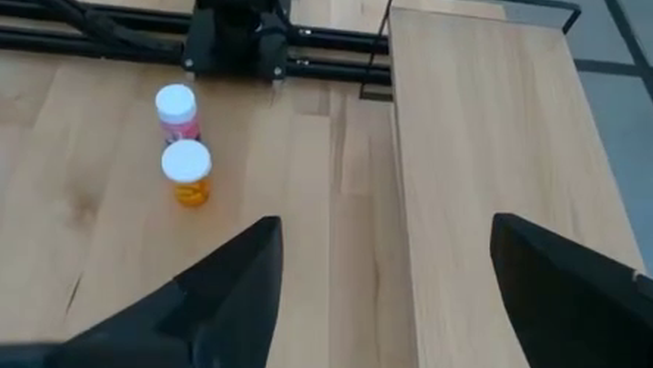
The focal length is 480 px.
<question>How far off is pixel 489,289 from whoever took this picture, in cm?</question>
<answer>Approx. 34.5 cm</answer>
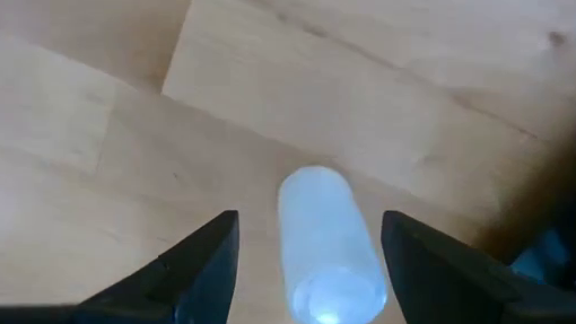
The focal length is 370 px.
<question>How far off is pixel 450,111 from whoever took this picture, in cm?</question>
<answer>Approx. 15.1 cm</answer>
